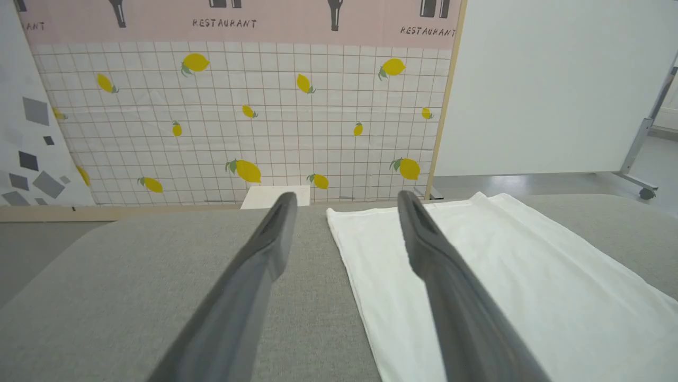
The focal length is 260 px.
In terms of depth, which comes first from the camera: the spot at x=275, y=58 or the spot at x=314, y=348?
It looks like the spot at x=314, y=348 is nearer.
Report the depth value at the spot at x=269, y=163.
Around 92.6 centimeters.
Looking at this photo, what's the depth of the spot at x=96, y=136?
82.5 centimeters, roughly.
Depth check: is the spot at x=126, y=270 in front of the spot at x=459, y=339 from the camera's point of view?
No.
